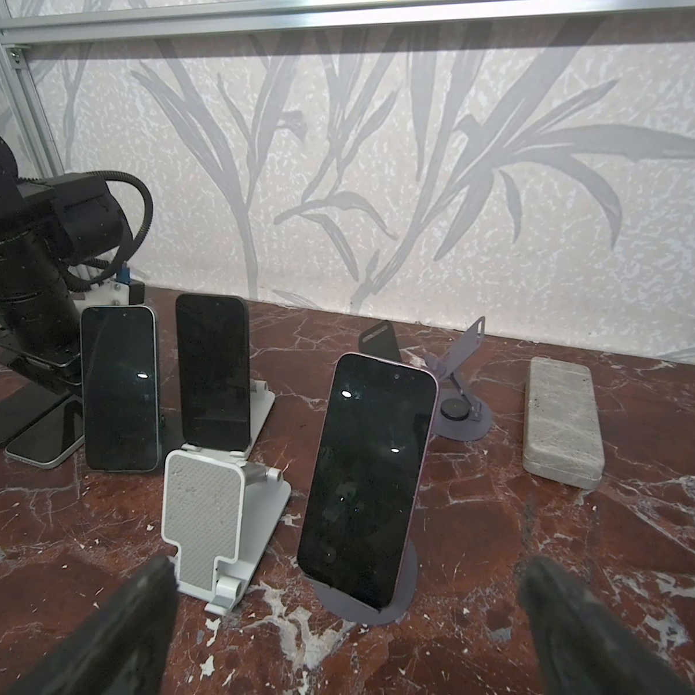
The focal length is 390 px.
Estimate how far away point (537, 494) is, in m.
0.368
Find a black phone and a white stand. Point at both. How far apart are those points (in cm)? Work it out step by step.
Black phone: at (380, 411), depth ≈ 25.4 cm
White stand: at (222, 490), depth ≈ 27.5 cm
Gap across the image ≈ 12.3 cm
Depth gap = 27.5 − 25.4 = 2.1 cm
Distance = √(gap across the image² + depth gap²) = √(12.3² + 2.1²) = 12.5 cm
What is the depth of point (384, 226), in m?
0.622
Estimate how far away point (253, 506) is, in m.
0.347
